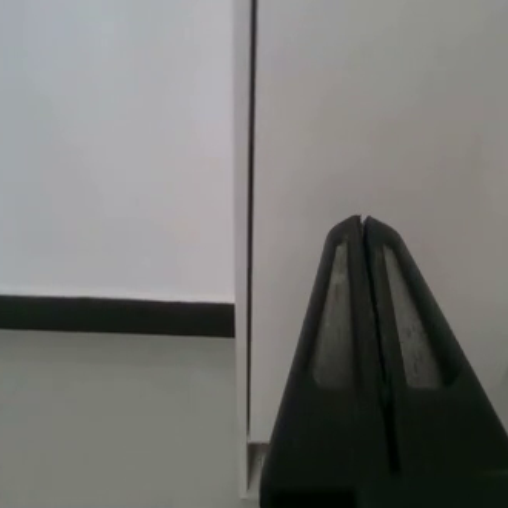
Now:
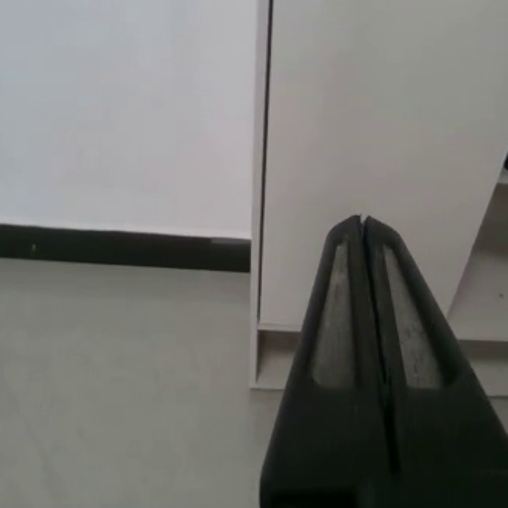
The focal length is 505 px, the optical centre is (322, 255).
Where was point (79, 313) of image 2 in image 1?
[38, 398]
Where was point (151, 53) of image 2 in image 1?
[113, 99]
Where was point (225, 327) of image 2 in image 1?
[210, 414]
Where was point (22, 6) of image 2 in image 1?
out of view
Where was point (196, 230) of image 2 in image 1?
[176, 295]
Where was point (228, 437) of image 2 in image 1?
out of view
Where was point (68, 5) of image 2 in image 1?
[8, 44]
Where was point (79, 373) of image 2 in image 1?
[32, 480]
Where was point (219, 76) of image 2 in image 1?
[197, 125]
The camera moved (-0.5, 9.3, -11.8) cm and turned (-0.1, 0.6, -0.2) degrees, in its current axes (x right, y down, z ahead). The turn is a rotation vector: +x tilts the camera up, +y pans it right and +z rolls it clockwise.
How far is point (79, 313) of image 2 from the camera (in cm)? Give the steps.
In image 1: (38, 398)
Lens distortion: small
Corrected for the turn = (38, 398) rotated by (0.1, -0.6, 0.2) degrees = (31, 397)
Parallax in y = 397 - 313 = 84 px
Pixels from centre = 397 - 255 = 142 px
Depth = (focal length · move down - pixels from centre · move ahead) / parallax = (505 · 9.3 - 142 · (-11.8)) / 84 = (4696.5 - (-1675.6)) / 84 = 6372.1 / 84 = 75.9 cm
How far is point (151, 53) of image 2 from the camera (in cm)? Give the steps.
In image 1: (113, 99)
Lens distortion: small
Corrected for the turn = (113, 99) rotated by (0.1, -0.6, 0.2) degrees = (107, 97)
Parallax in x = 107 - 151 = -44 px
Pixels from centre = 107 - 322 = -215 px
Depth = (focal length · move right - pixels from centre · move ahead) / parallax = (505 · (-0.5) - (-215) · (-11.8)) / (-44) = (-252.5 - 2537) / (-44) = -2789.5 / (-44) = 63.4 cm
